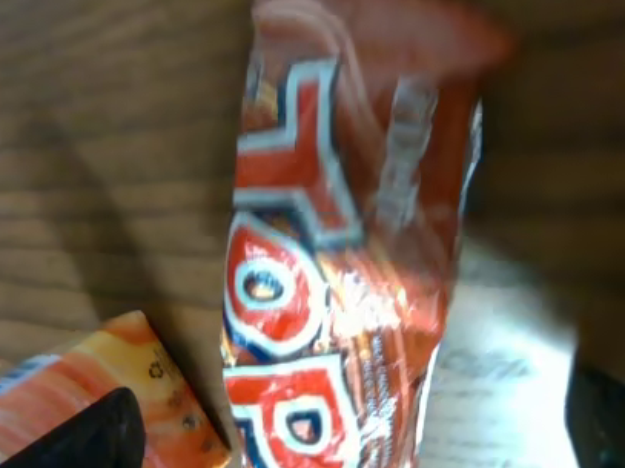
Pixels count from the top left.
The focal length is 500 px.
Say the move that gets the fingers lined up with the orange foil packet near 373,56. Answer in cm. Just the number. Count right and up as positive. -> [0.5, 6.5]
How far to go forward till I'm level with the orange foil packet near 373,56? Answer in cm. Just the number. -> 0.9
